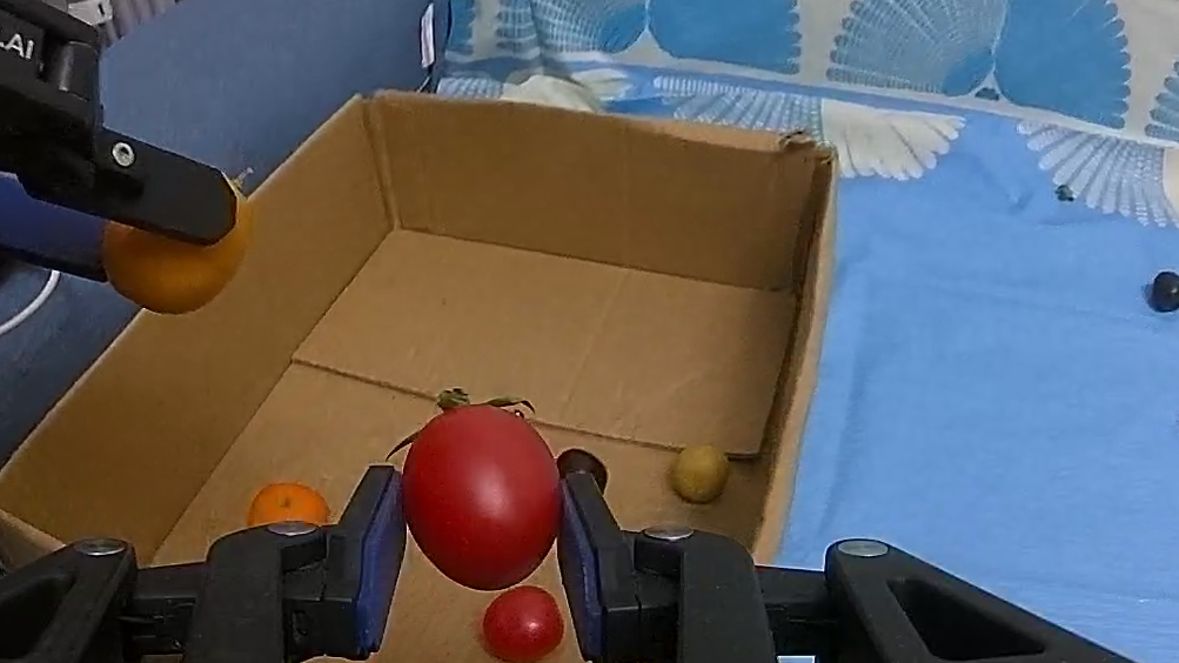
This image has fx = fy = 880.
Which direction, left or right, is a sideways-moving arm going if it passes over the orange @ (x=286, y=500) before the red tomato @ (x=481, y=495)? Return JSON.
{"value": "right"}
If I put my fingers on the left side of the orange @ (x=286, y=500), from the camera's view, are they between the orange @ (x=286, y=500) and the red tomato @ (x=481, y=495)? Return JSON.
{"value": "no"}
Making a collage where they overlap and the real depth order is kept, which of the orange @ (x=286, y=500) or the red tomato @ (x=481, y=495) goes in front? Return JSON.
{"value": "the red tomato"}
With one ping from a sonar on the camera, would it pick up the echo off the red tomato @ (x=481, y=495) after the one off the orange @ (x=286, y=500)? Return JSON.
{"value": "no"}
